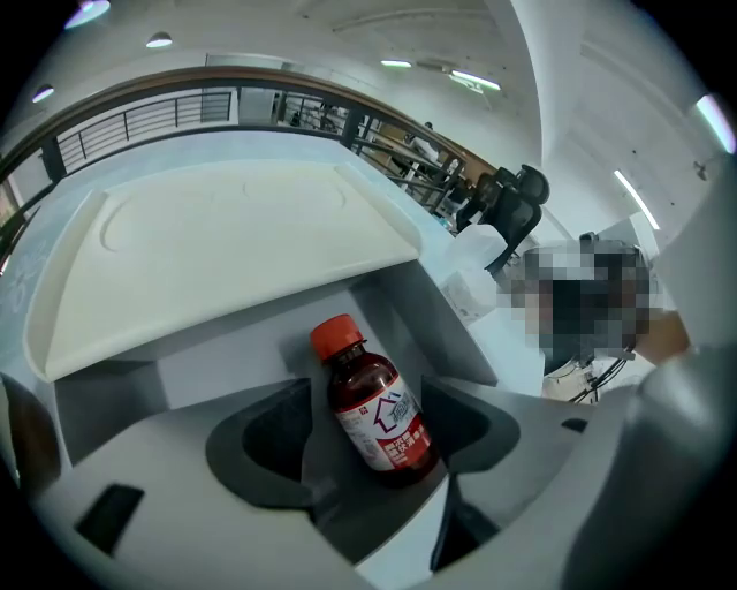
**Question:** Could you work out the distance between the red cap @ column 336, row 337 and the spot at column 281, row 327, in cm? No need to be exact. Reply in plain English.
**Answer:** Straight-line distance, the red cap @ column 336, row 337 to the spot at column 281, row 327: 5cm.

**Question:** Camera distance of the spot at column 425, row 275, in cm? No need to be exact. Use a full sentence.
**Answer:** The spot at column 425, row 275 appears at a camera distance of 13cm.

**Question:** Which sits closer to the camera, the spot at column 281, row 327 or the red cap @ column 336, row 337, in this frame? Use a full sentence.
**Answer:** Measured from the camera, the closer of the spot at column 281, row 327 and the red cap @ column 336, row 337 is the red cap @ column 336, row 337.

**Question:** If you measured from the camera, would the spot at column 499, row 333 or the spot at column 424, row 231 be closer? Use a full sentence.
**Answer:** Of the spot at column 424, row 231 and the spot at column 499, row 333, the one nearer the lens is the spot at column 499, row 333.

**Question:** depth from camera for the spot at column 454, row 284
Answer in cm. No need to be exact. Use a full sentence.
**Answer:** The spot at column 454, row 284 appears at a camera distance of 14cm.

